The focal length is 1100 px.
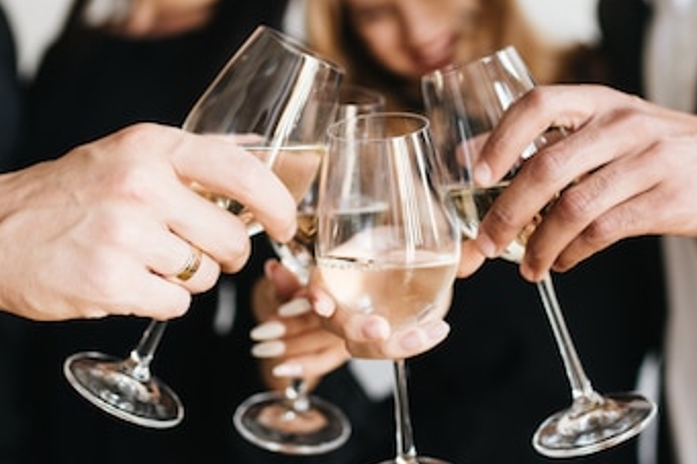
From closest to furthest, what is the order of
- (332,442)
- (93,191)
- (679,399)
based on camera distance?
(93,191) < (332,442) < (679,399)

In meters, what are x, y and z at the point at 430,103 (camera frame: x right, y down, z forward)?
(0.07, -0.10, 0.89)

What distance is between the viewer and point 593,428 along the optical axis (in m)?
0.88

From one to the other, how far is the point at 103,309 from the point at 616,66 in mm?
815

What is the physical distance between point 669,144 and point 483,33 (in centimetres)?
71

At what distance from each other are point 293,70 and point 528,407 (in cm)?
63

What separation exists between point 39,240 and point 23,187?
0.05m

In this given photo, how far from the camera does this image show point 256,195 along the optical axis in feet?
2.46

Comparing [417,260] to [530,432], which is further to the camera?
[530,432]

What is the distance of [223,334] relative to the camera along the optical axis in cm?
141

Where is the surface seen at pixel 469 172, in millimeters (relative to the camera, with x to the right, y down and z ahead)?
(92, -45, 839)

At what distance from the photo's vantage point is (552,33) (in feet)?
4.68

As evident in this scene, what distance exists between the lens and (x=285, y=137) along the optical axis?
2.83 feet

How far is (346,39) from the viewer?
1.48 m

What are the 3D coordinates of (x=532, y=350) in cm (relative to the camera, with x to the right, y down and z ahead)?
(22, 14, 133)

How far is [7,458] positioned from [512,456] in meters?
0.61

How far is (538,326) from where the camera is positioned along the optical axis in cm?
134

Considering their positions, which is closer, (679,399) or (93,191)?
(93,191)

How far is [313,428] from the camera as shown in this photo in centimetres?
107

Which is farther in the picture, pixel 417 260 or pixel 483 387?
pixel 483 387

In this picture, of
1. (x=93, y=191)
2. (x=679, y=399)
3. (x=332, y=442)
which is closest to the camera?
(x=93, y=191)

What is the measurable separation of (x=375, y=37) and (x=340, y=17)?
0.06 meters

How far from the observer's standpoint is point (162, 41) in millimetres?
1523
